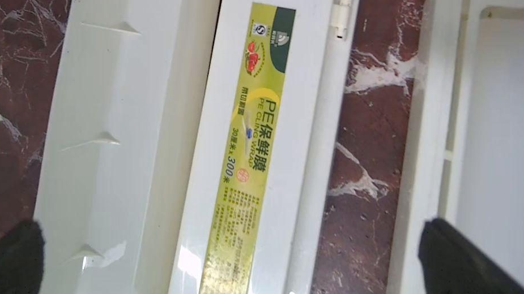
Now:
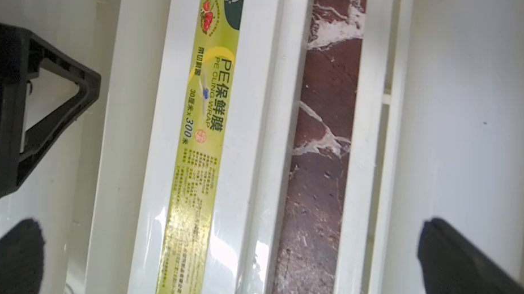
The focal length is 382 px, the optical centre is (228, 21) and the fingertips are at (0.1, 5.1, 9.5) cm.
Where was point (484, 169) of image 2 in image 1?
out of view
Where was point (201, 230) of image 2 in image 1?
[241, 270]
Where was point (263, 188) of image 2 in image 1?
[304, 229]
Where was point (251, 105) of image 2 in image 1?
[296, 147]
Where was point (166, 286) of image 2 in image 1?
out of view
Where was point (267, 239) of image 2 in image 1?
[307, 280]
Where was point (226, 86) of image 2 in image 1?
[270, 127]
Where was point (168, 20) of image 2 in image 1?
[212, 58]
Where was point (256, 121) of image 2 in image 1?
[300, 163]
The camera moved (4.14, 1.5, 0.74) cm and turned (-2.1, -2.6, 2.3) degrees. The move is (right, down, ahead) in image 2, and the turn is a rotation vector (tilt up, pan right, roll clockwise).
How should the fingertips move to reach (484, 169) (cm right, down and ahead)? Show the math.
Same point in image 1: out of view, so can't triangulate
Estimated depth ≈ 15.5 cm
Right of the camera ≈ 10.4 cm
Down from the camera ≈ 5.6 cm
Offset = (right, down, depth) − fingertips = (10.4, 5.6, 15.5) − (0.1, 5.1, 9.5) = (10.3, 0.5, 6.0) cm
Would closing now pinch that exact spot? no
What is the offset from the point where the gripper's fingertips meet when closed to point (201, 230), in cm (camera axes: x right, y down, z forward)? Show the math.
Same point in image 1: (241, 270)
Lens distortion: small
Without the rotation = (241, 270) rotated by (2.1, 2.6, -2.3) degrees = (267, 250)
Shift in x = 267 − 201 = 66 px
Pixels from centre = 267 − 228 = 39 px
Depth = (focal length × move right − pixels from centre × move ahead) ÷ shift = (382 × 4.14 − 39 × 0.74) ÷ 66 = (1581.48 − 28.86) ÷ 66 = 1552.62 ÷ 66 = 23.5 cm
Right of the camera ≈ -1.7 cm
Down from the camera ≈ 12.0 cm
Offset = (right, down, depth) − fingertips = (-1.7, 12.0, 23.5) − (0.1, 5.1, 9.5) = (-1.8, 6.9, 14.0) cm
Would closing now pinch that exact spot? no
